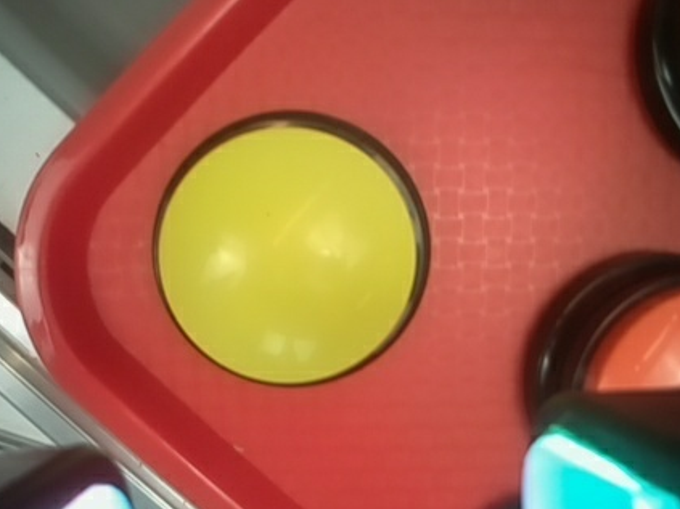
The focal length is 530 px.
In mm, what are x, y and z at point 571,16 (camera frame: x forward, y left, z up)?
(176, -77, 79)

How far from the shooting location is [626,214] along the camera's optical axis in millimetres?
181

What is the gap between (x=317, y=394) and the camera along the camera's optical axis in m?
0.183

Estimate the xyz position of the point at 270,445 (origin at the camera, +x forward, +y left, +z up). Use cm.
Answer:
(18.4, 2.5, -6.8)

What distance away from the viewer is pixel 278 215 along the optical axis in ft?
0.481

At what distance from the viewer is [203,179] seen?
5.82 inches

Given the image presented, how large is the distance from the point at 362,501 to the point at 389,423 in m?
0.032

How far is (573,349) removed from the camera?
166 mm

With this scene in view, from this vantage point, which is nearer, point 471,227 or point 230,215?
point 230,215

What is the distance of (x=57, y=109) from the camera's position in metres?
0.179

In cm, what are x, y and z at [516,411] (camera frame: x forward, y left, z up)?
(18.5, -6.3, -5.6)

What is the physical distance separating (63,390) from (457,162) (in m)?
0.153

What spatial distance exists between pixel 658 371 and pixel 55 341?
0.607ft

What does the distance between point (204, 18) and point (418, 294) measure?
105 mm

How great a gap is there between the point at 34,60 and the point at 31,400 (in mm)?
116

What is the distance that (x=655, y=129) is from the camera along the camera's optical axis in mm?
180

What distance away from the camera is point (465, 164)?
17.8 cm

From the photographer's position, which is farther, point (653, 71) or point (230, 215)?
point (653, 71)

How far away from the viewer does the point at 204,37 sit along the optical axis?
0.162 metres

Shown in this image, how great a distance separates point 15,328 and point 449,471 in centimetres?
15.8

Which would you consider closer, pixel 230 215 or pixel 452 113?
pixel 230 215
